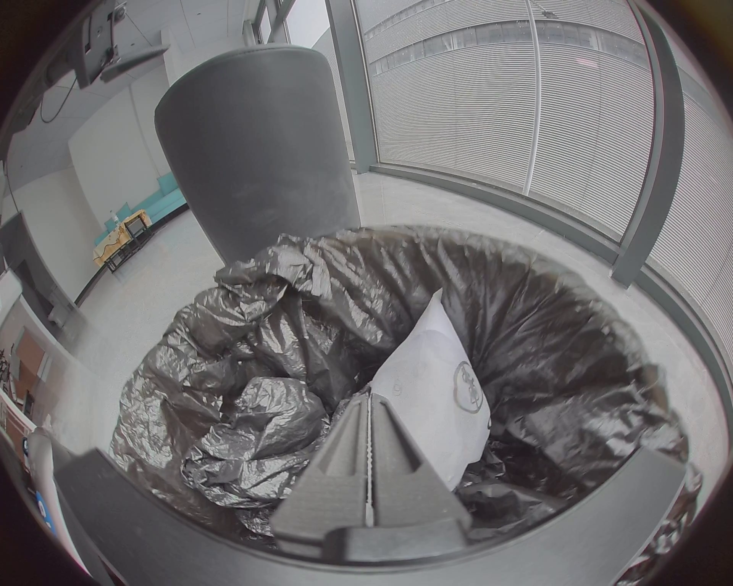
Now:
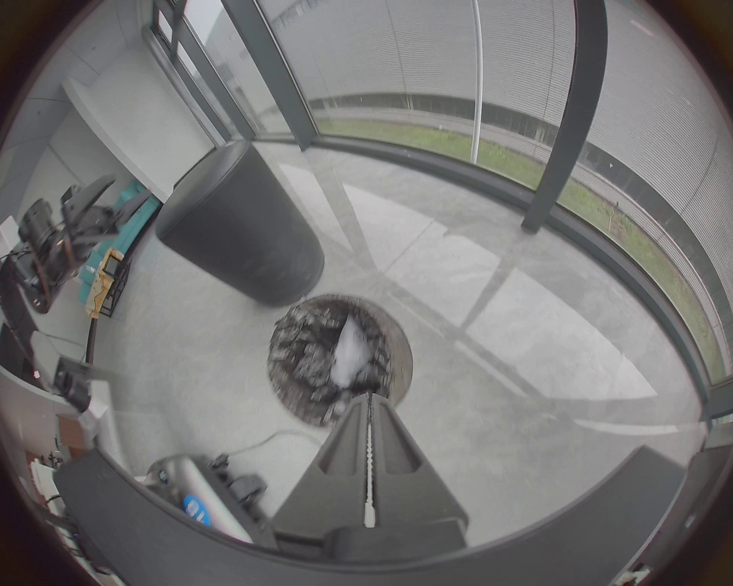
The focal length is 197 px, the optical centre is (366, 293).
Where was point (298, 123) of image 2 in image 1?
[362, 144]
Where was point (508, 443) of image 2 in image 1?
out of view
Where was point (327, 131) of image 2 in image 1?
[388, 159]
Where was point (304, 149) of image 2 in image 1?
[360, 172]
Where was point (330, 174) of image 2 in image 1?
[385, 193]
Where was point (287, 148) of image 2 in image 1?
hidden
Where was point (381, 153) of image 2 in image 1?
[446, 183]
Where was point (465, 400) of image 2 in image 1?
out of view
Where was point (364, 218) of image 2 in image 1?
hidden
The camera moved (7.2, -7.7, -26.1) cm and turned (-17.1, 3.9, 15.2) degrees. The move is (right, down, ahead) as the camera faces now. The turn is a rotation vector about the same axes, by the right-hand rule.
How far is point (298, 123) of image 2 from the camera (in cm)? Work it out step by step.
Same point in image 1: (362, 144)
Lens distortion: too large to triangulate
Depth ≈ 105.0 cm
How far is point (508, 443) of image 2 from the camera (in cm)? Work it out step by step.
Same point in image 1: out of view, so can't triangulate
Depth ≈ 34.9 cm
